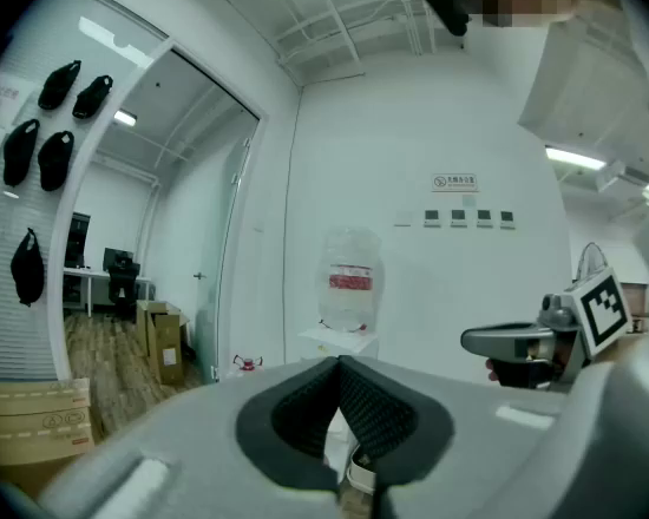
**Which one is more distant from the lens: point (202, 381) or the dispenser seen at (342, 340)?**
Point (202, 381)

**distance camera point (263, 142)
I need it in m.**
About 1.281 m

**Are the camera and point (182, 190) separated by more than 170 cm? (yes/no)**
Yes

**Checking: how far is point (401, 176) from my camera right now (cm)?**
About 92.8 cm

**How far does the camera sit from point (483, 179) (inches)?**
About 27.8 in

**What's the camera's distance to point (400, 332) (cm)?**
About 79.6 cm

